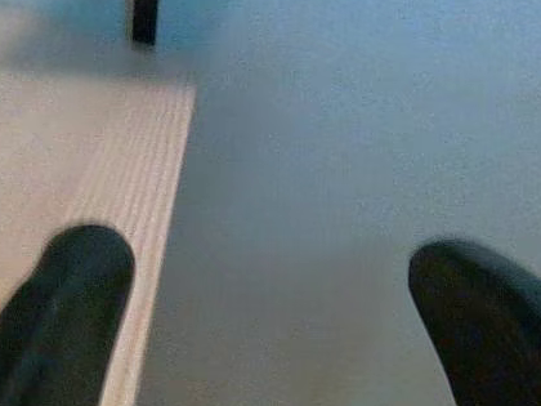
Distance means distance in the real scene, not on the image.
* **the spot at (447, 75) ↔ the spot at (457, 17) distance:** 5.5 centimetres
* **the spot at (457, 17)/the spot at (351, 181) farther from lens:** The spot at (351, 181)
* **the spot at (351, 181) ↔ the spot at (341, 142) distance:** 4.9 centimetres
